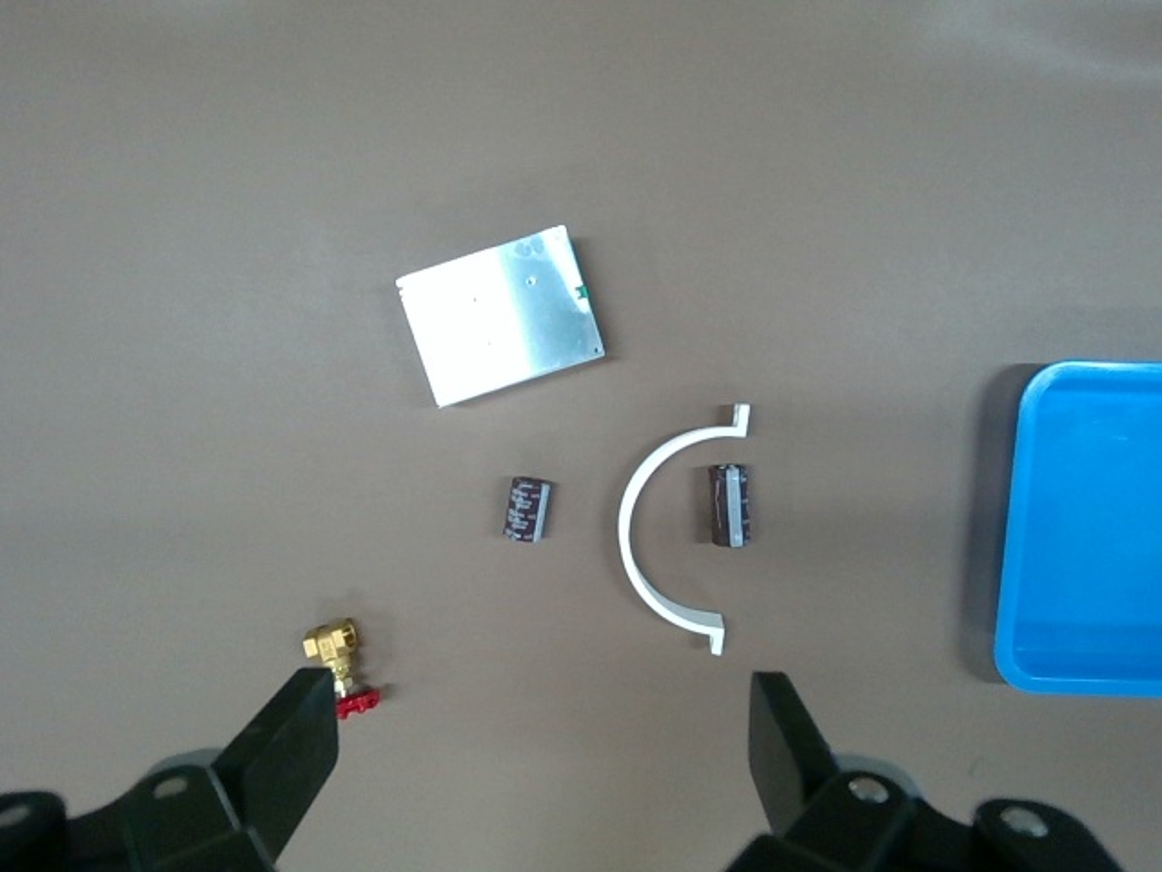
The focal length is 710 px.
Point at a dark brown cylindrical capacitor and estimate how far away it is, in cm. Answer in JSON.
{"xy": [728, 480], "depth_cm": 53.4}
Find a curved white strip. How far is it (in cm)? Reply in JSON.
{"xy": [699, 622], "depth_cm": 55.9}
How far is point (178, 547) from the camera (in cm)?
57.6
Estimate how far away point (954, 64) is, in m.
0.532
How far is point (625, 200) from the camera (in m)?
0.543
